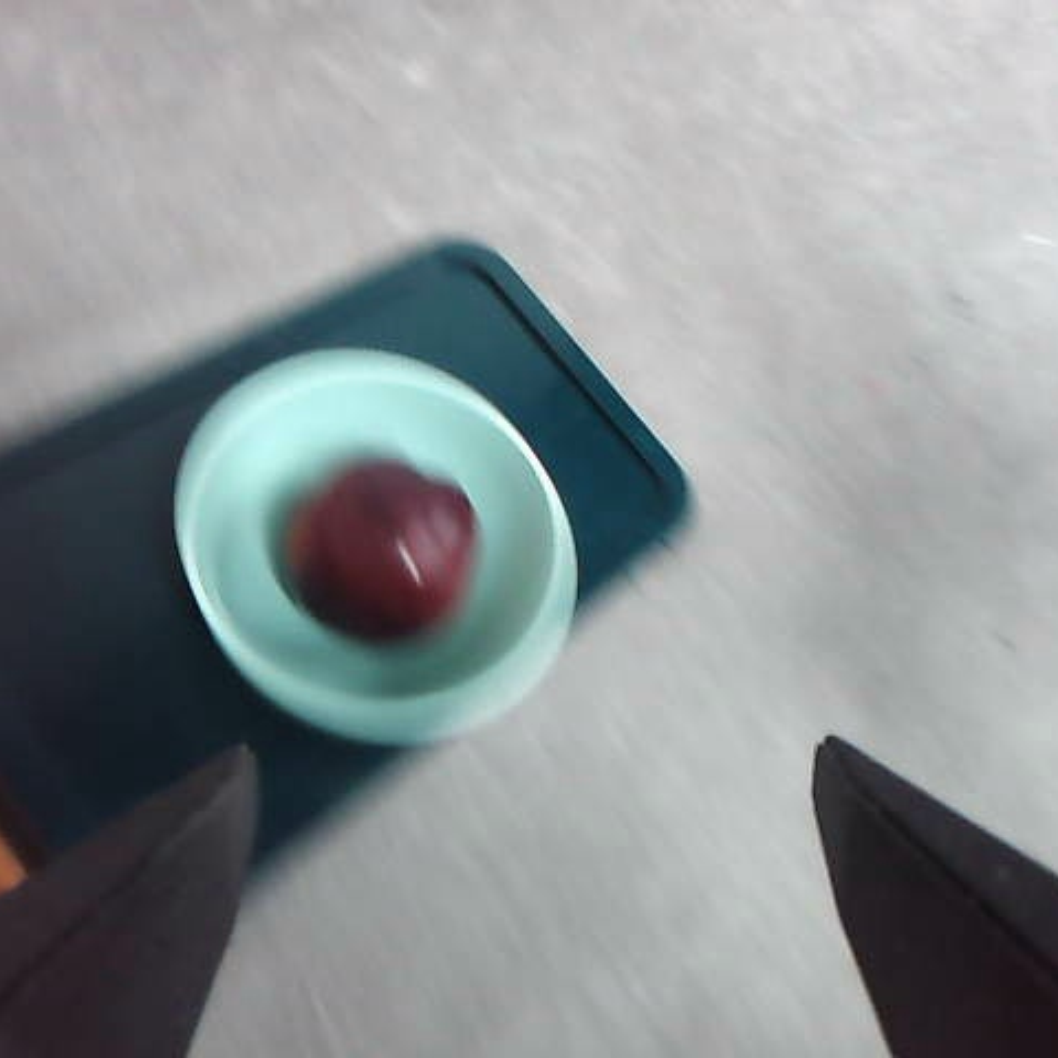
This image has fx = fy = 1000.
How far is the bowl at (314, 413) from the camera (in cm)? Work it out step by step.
True size ≈ 12.1 cm
Edge pixels: (209, 627), (538, 462)
Size in pixels = √((538 − 209)² + (627 − 462)²) = 368 px
Distance from the camera = focal length × true size / size in pixels = 1000 × 12.1 / 368 = 32.9 cm
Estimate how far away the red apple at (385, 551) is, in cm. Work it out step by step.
True size ≈ 6.3 cm
Edge pixels: (290, 520), (467, 579)
Size in pixels = √((467 − 290)² + (579 − 520)²) = 187 px
Distance from the camera = focal length × true size / size in pixels = 1000 × 6.3 / 187 = 33.7 cm
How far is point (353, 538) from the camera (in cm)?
31.7
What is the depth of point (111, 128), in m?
0.409
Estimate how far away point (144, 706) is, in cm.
31.9
